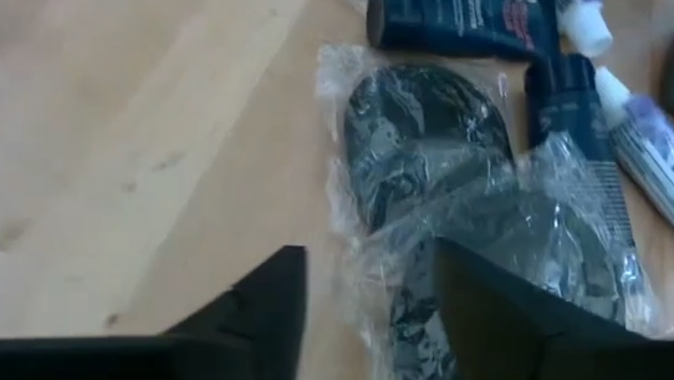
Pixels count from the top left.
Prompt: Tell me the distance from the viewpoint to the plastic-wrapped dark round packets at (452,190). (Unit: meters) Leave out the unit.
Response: 0.167

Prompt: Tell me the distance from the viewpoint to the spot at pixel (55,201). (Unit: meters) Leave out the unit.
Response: 0.147

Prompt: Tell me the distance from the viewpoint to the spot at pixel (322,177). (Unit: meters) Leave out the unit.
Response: 0.168

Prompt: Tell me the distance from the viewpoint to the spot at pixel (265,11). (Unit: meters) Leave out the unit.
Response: 0.197

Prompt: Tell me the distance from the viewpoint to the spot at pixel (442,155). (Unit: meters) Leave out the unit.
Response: 0.174

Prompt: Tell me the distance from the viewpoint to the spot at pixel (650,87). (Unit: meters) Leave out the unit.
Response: 0.218

